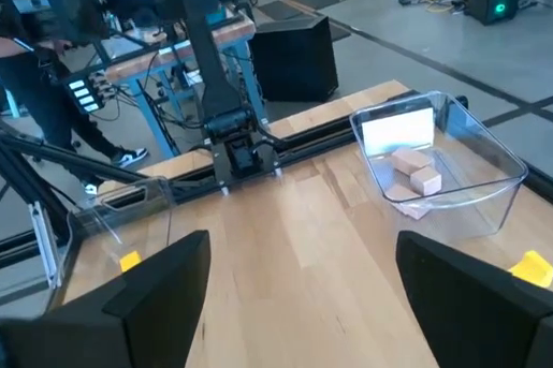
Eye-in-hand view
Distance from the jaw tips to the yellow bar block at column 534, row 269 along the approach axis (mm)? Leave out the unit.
213
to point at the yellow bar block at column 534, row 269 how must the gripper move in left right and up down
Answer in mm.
right by 268, then down by 153
